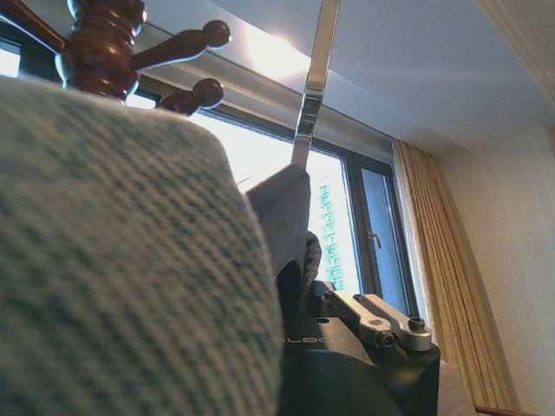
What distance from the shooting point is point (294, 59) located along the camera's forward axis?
5.644 ft

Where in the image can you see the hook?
(315, 79)
